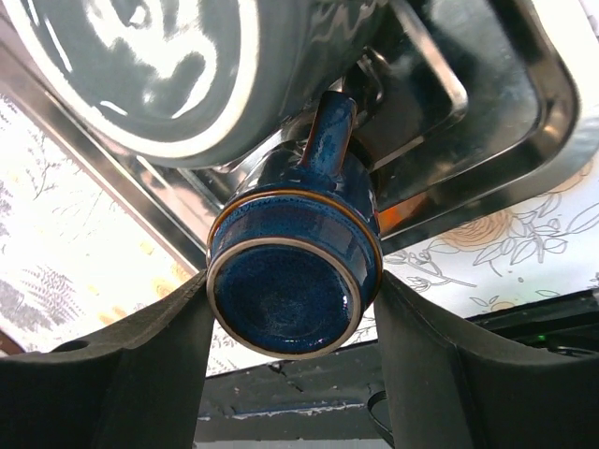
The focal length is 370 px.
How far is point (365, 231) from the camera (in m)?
0.12
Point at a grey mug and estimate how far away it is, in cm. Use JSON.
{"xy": [140, 65], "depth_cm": 8.7}
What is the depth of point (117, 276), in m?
0.35
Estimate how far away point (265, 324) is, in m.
0.12
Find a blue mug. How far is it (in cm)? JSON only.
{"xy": [284, 310], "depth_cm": 12.0}
